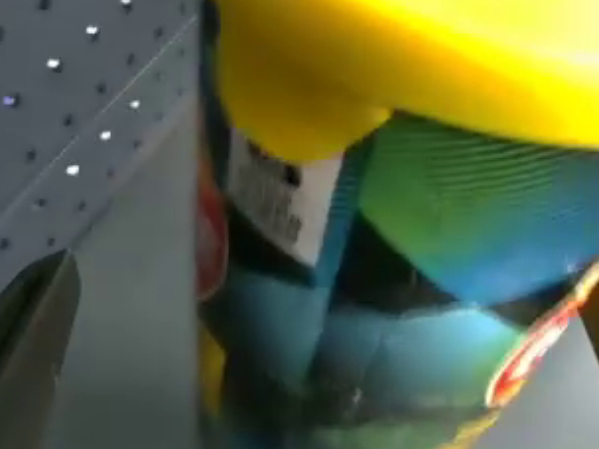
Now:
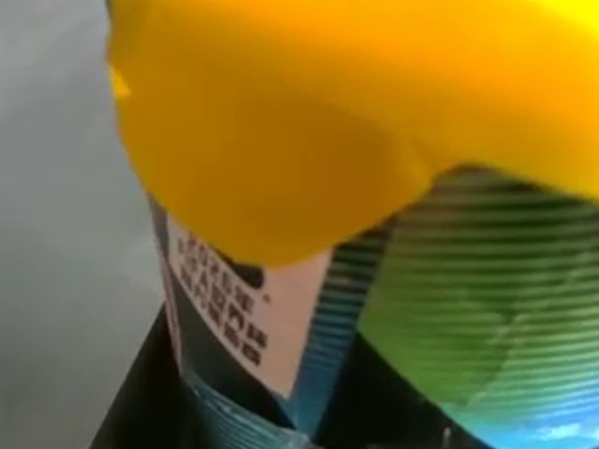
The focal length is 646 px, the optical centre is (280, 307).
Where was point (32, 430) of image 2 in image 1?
out of view
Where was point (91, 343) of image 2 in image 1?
out of view
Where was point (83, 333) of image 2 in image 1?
out of view
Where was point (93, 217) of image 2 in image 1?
out of view
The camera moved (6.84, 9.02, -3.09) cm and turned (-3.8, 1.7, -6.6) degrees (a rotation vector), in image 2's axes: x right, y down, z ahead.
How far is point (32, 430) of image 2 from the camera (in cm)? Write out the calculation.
Same point in image 1: out of view, so can't triangulate
Depth by eye: about 21.9 cm
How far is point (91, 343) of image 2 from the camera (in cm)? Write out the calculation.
Same point in image 1: out of view, so can't triangulate
Depth by eye: about 23.9 cm
